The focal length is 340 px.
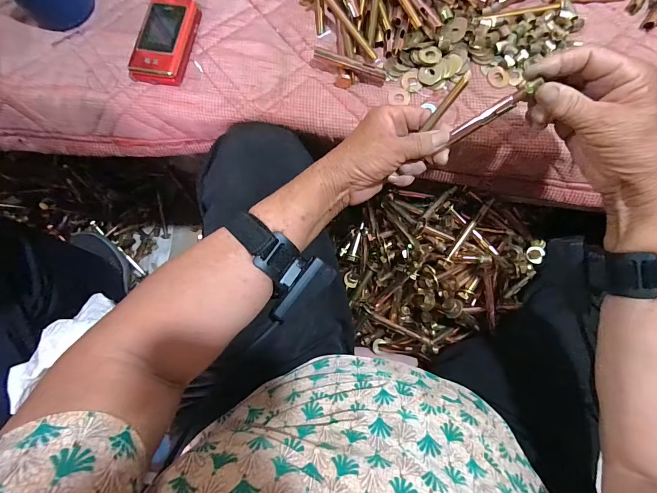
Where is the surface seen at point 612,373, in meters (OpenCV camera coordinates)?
(0.235, 0.104, 0.274)

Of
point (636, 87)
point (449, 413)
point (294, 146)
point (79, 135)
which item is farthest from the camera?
point (79, 135)

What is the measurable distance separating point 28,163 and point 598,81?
1.032 meters

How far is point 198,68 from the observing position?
0.385 meters

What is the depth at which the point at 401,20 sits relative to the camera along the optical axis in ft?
1.204

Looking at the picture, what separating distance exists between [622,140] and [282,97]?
1.025 ft

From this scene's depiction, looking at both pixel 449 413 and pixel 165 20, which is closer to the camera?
pixel 449 413

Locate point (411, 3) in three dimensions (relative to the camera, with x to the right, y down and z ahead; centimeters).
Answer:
(9.2, -27.0, 36.1)

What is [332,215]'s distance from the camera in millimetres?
336

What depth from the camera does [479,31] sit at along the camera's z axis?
0.359 metres

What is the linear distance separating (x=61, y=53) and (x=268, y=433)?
481mm

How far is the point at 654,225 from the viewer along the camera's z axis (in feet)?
0.819

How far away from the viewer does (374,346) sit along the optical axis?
0.543 meters

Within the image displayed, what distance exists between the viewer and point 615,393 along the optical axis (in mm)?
270

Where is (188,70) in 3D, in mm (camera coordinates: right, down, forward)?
(-161, -203, 383)

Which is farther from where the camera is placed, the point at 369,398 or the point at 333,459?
the point at 369,398

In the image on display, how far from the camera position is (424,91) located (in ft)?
1.208

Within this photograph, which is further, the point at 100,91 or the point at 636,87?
the point at 100,91

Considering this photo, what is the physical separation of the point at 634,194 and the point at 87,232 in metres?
0.975

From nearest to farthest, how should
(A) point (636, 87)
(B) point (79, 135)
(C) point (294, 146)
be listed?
(A) point (636, 87), (C) point (294, 146), (B) point (79, 135)

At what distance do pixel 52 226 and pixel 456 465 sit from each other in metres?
0.906

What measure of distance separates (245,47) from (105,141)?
0.216m

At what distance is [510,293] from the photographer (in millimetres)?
518
